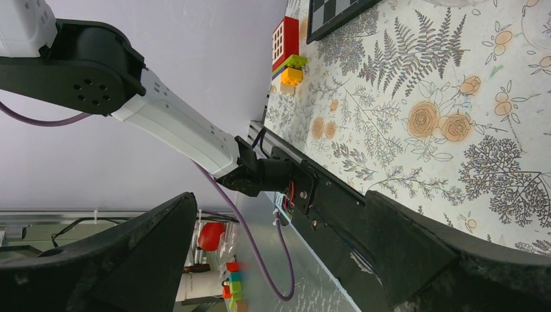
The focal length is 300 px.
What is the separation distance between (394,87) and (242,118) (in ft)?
1.764

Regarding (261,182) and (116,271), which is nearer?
(116,271)

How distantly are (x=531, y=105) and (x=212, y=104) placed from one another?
68.8 centimetres

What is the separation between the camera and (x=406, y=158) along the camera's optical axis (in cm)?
33.1

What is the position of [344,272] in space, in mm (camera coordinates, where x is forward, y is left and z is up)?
(405, -96, -162)

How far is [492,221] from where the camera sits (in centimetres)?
24.1

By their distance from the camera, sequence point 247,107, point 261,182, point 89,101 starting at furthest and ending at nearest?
point 247,107, point 261,182, point 89,101

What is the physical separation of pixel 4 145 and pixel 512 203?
0.906m

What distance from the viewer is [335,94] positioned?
47.2cm

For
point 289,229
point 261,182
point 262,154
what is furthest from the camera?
point 262,154

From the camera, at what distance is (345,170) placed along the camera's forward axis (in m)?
0.430

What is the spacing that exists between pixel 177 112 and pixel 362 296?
336mm

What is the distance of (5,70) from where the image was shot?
0.914 feet

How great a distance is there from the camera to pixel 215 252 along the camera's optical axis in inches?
40.30

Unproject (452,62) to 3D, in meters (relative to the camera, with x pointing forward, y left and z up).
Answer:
(0.289, -0.175, 0.093)

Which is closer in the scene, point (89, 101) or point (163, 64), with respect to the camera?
point (89, 101)

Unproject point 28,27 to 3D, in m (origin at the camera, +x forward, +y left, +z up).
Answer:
(0.268, 0.219, 0.114)

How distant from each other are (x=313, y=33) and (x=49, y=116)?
0.617 metres

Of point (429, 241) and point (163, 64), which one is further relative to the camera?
point (163, 64)

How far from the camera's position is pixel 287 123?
626 mm

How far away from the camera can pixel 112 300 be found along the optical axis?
7.7cm

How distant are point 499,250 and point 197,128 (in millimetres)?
388

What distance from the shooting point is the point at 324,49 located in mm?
513
